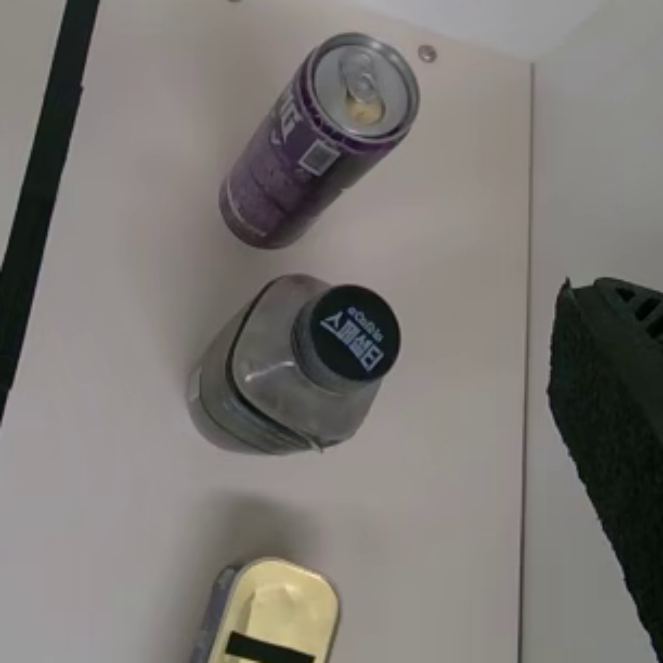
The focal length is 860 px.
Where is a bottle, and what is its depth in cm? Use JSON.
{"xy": [278, 375], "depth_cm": 34.1}
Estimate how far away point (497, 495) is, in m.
0.506
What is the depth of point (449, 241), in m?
0.548
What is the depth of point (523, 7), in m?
0.566
